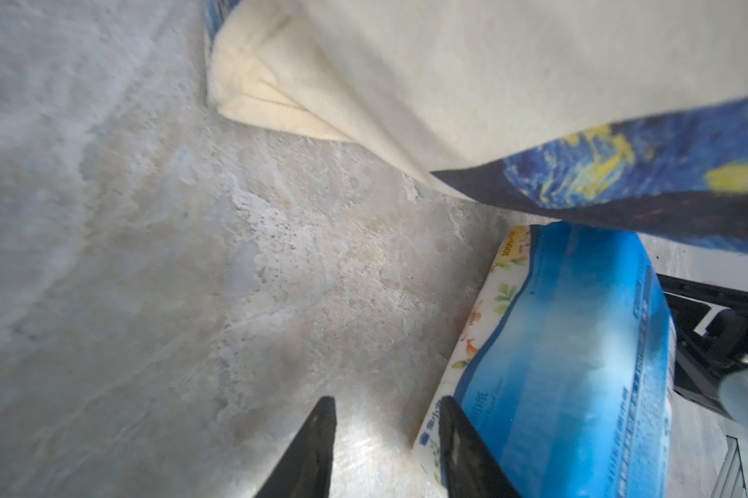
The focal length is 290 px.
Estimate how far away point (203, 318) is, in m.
0.097
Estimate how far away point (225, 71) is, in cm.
9.8
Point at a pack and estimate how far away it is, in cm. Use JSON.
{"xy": [563, 361], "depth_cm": 10.7}
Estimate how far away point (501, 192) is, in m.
0.091
